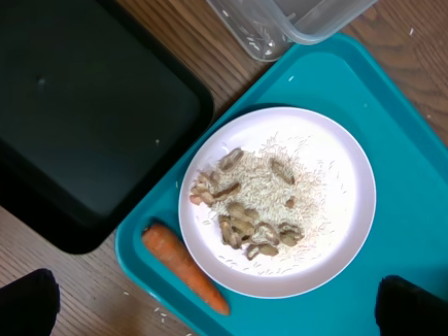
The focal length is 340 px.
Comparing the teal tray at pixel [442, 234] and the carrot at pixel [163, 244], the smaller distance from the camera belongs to the carrot.
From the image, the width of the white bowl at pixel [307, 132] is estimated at 19 cm.
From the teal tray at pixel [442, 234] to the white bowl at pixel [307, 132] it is 19 cm.
